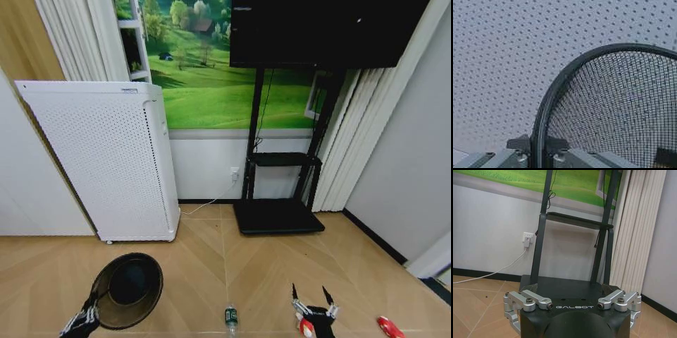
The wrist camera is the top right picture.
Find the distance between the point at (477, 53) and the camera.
76.1 centimetres

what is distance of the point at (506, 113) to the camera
77.3 centimetres

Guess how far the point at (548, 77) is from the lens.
73.9 centimetres

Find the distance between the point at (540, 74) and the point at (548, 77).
1.8 centimetres

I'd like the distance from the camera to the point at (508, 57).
74.6 centimetres

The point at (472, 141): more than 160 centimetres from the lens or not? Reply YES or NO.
NO

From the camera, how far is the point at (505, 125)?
77.9 centimetres

